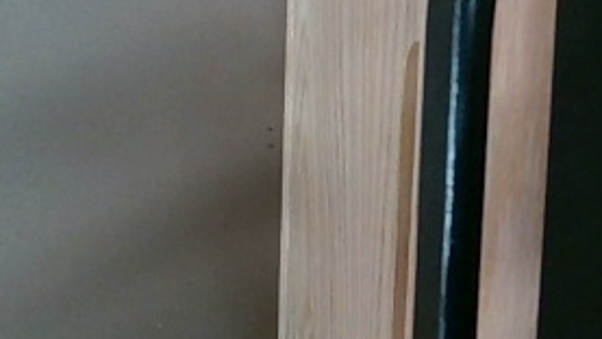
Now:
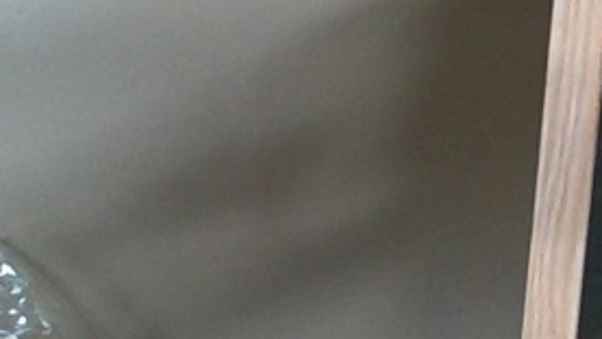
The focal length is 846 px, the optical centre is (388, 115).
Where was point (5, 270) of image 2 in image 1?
out of view
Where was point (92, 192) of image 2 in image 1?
out of view
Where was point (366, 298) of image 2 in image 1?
out of view
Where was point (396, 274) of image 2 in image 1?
out of view
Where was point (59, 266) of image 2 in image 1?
out of view
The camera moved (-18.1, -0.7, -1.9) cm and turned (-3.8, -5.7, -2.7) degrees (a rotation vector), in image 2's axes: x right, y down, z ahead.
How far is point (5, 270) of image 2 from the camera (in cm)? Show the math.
Match in image 1: out of view, so can't triangulate
Depth by eye: about 33.1 cm
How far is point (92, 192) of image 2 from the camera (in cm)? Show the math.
Match in image 1: out of view, so can't triangulate
Depth by eye: about 33.4 cm
